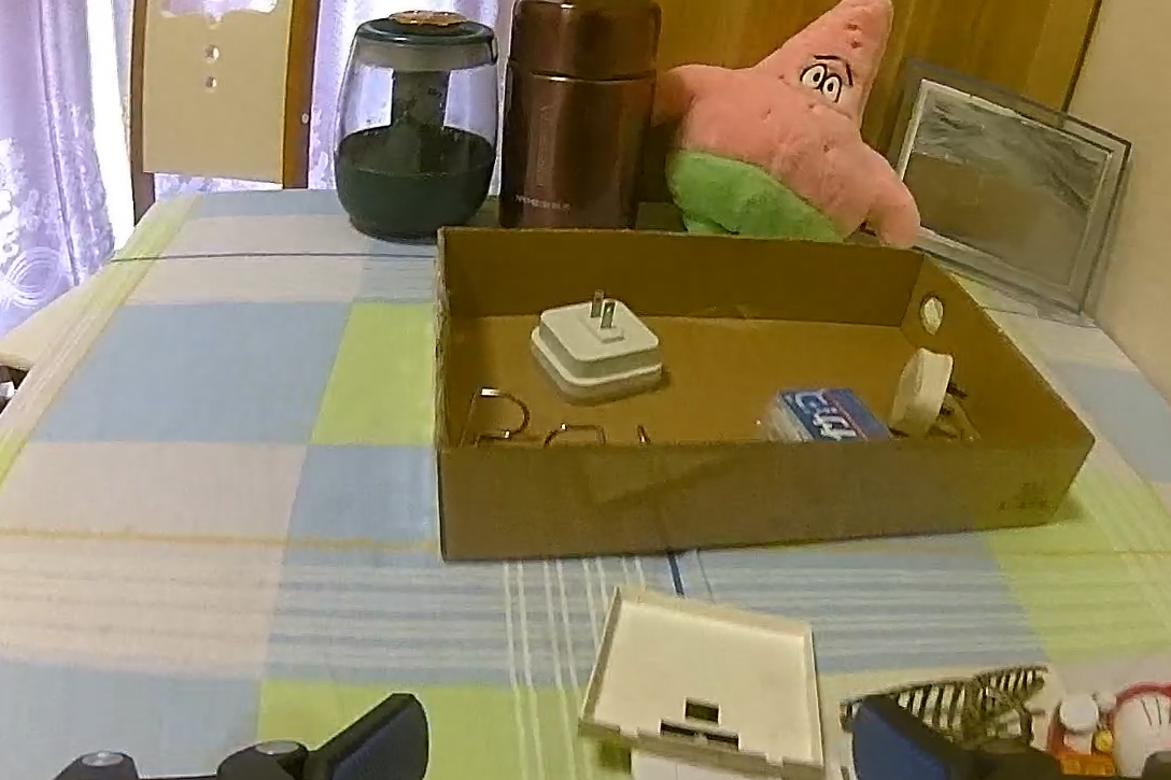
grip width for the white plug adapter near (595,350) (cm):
7
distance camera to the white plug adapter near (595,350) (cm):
43
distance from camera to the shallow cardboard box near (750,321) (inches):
21
